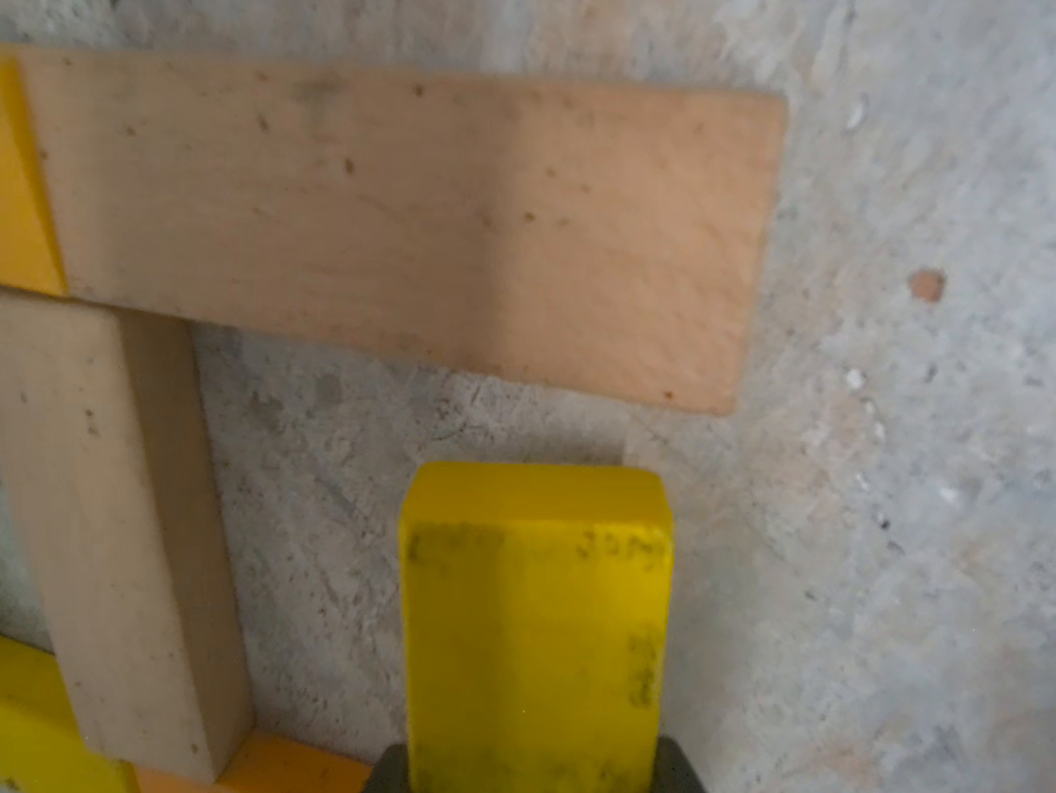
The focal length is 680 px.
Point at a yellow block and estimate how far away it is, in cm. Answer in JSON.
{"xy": [533, 548], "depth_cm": 7.2}
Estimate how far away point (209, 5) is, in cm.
8.5
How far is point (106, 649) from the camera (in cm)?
12.0
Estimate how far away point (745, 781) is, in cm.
10.6
